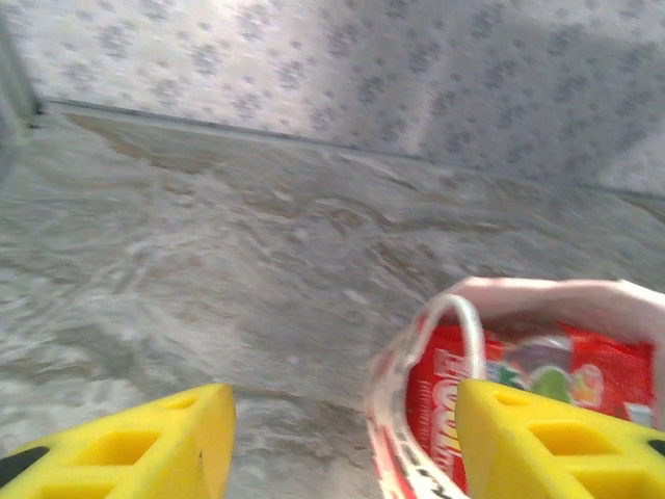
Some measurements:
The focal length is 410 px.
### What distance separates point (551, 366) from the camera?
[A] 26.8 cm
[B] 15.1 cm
A

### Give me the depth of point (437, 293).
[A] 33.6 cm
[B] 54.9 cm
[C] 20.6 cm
B

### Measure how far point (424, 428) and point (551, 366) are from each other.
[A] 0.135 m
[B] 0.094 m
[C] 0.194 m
B

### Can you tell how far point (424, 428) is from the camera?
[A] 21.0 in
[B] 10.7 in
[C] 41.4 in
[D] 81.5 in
B

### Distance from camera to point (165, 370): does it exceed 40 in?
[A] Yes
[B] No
B

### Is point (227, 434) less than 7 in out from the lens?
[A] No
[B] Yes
B

